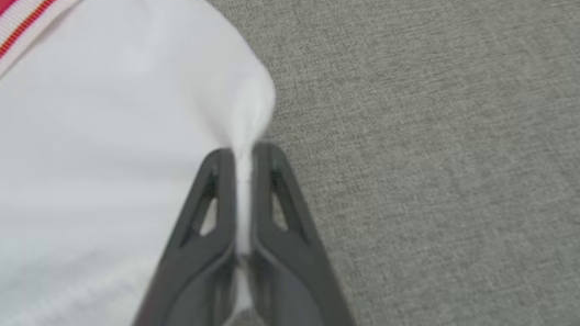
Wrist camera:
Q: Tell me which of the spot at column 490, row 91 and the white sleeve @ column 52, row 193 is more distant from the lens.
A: The spot at column 490, row 91 is the farther one.
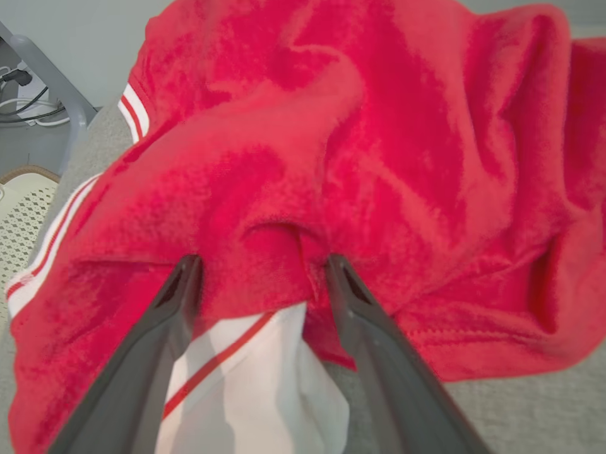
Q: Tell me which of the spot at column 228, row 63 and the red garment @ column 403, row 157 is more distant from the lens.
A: The spot at column 228, row 63 is the farther one.
